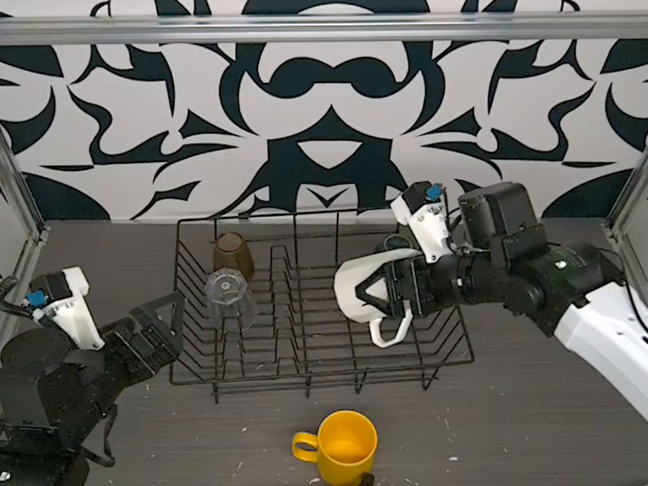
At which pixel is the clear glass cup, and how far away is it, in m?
(228, 290), 0.984 m
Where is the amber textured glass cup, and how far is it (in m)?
(231, 252), 1.058 m
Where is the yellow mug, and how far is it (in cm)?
(343, 446), 91.8 cm
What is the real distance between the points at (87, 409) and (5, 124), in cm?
73.7
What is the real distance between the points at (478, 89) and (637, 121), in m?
0.30
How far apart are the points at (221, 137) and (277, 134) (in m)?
0.10
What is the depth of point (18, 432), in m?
0.54
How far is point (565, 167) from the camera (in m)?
1.19
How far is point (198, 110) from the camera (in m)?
1.09
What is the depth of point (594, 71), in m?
1.03
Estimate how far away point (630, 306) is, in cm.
52.3
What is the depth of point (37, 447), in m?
0.55
